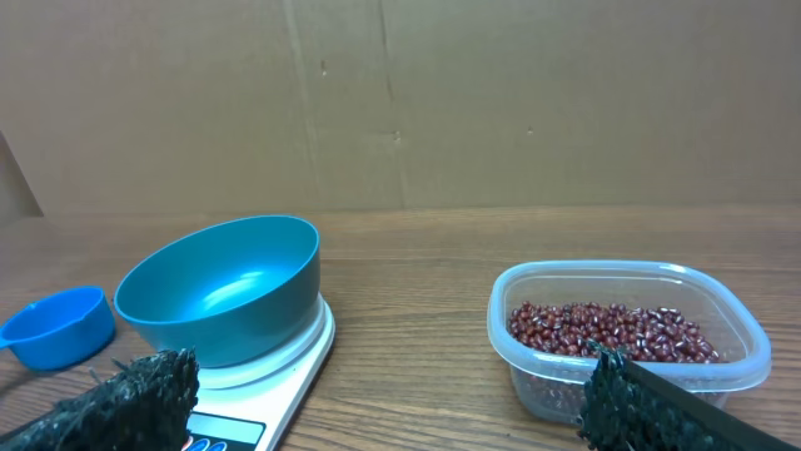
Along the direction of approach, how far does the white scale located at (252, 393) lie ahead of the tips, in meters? 0.16
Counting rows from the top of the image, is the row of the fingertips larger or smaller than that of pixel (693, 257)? larger
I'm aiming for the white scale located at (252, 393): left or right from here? left
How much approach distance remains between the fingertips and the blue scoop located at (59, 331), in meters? 0.23
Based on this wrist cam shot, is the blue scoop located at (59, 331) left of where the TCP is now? yep
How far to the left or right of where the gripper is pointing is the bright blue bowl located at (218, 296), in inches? left 7
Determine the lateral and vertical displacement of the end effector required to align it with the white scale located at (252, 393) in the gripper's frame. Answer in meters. left 0.11; down 0.18
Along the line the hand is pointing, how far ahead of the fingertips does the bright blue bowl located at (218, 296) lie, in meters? 0.27
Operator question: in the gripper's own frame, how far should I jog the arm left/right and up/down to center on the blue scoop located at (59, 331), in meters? left 0.32; down 0.18
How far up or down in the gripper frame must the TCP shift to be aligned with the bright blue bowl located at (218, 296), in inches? down 6
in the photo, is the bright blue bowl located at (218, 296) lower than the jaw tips nope
